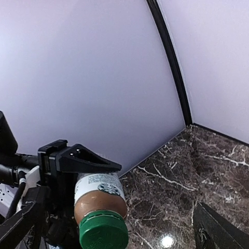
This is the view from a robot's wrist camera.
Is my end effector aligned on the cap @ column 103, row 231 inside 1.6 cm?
No

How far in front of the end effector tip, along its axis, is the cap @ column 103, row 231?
About 0.010 m

